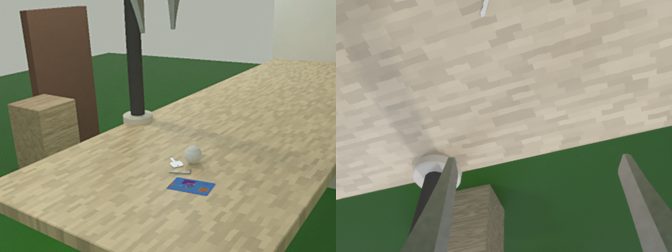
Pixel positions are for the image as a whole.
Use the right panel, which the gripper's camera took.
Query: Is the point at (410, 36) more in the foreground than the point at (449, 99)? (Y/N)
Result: Y
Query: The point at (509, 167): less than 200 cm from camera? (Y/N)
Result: Y
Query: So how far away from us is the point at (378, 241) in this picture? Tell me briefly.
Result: I'd say 204.0 cm.
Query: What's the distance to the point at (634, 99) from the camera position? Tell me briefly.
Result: Its depth is about 46.4 cm.
